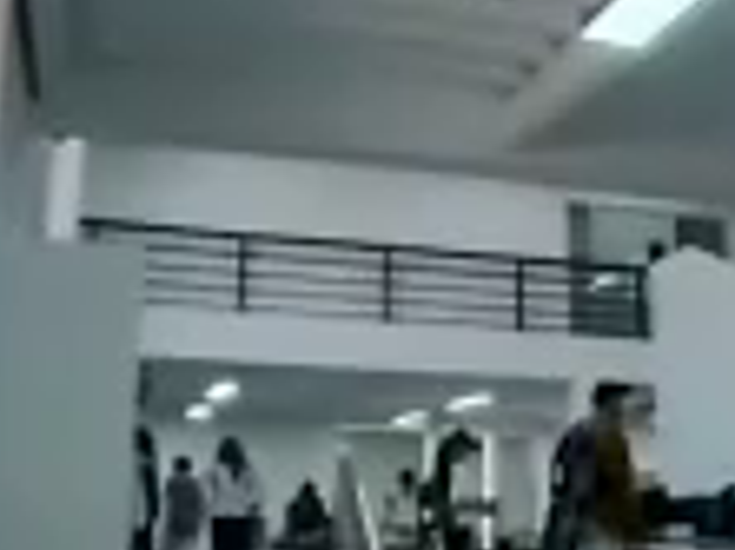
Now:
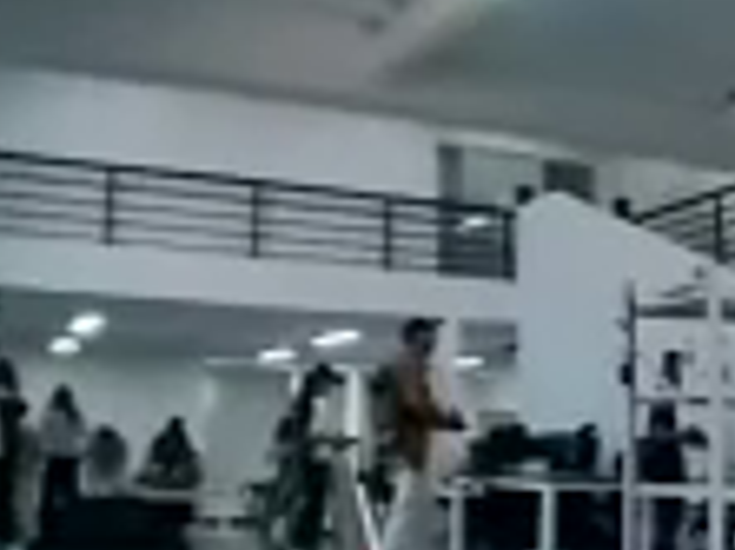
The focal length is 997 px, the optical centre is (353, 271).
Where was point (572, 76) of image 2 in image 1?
[708, 136]
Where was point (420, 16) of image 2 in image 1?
[552, 82]
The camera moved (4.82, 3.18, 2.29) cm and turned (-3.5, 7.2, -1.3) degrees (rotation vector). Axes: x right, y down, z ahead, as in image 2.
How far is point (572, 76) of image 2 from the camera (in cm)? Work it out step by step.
In image 1: (708, 136)
Lens distortion: too large to triangulate
Depth by eye: about 434.9 cm
